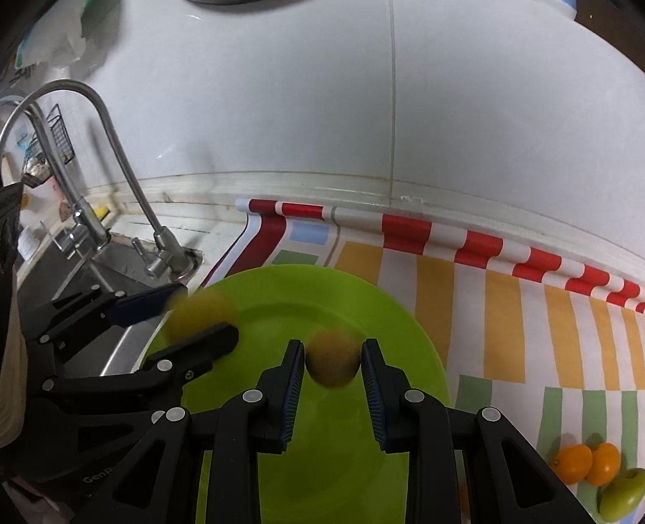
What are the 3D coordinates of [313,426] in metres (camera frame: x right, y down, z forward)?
(-0.007, 0.101, 0.138)

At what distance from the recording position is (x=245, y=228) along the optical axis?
293 millimetres

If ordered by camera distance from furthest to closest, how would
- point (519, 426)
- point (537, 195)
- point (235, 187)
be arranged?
point (235, 187) > point (537, 195) > point (519, 426)

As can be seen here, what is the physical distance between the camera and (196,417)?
66 millimetres

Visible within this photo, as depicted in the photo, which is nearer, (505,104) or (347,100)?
(505,104)

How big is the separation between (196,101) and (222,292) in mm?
202

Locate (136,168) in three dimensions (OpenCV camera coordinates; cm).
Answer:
(-30.2, -15.5, 32.4)

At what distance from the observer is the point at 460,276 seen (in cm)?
21.0

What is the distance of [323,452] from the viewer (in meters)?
0.125

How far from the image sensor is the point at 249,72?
7.09 inches

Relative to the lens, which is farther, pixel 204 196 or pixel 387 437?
pixel 204 196

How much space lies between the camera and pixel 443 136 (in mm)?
171

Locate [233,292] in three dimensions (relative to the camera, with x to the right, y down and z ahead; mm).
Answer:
(-73, 24, 205)

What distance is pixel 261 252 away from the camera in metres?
0.261

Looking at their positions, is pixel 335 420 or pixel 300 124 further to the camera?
pixel 300 124

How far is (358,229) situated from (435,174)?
8.7cm

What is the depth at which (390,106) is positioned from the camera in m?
0.171

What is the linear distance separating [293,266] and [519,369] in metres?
0.200

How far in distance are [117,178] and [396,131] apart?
480 mm

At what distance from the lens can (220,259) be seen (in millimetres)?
263

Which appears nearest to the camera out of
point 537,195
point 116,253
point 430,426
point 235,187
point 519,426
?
point 430,426

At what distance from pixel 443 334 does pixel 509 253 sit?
9.6 cm

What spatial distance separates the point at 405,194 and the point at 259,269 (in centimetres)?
14.5
